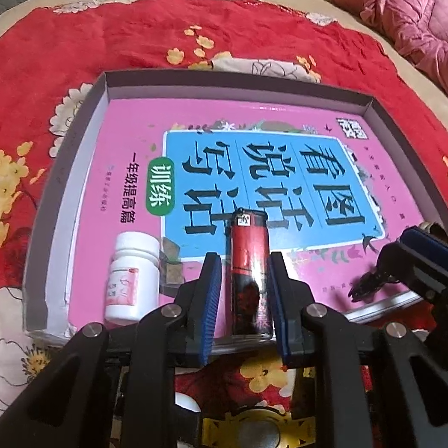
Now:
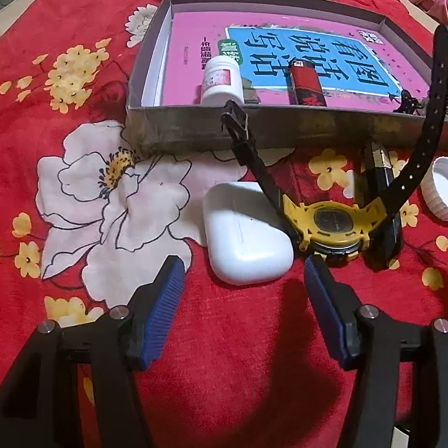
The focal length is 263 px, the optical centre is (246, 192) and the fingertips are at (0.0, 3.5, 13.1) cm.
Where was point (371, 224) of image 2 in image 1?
[299, 442]
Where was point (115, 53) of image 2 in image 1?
[35, 168]
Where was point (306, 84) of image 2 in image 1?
[248, 263]
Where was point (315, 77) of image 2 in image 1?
[264, 241]
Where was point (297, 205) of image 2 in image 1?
[221, 418]
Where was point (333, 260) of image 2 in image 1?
out of view
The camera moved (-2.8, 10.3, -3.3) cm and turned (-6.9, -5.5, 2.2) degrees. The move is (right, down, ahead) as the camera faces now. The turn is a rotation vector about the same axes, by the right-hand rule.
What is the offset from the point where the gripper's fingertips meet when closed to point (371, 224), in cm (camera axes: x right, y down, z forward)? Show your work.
Same point in image 1: (299, 442)
Lens distortion: too large to triangulate
Estimated depth ≈ 13.6 cm
Right of the camera ≈ 7.1 cm
Down from the camera ≈ 1.8 cm
From the fingertips = (right, down, depth) - fingertips = (7.1, 1.8, 13.6) - (0.0, 3.5, 13.1) = (7.1, -1.7, 0.5) cm
Between the fingers? no
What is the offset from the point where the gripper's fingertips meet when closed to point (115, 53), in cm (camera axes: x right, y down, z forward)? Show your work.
Same point in image 1: (35, 168)
Lens distortion: too large to triangulate
Estimated depth ≈ 21.0 cm
Right of the camera ≈ -12.9 cm
Down from the camera ≈ -13.7 cm
From the fingertips = (right, down, depth) - fingertips = (-12.9, -13.7, 21.0) - (0.0, 3.5, 13.1) = (-12.9, -17.2, 7.9) cm
Between the fingers? no
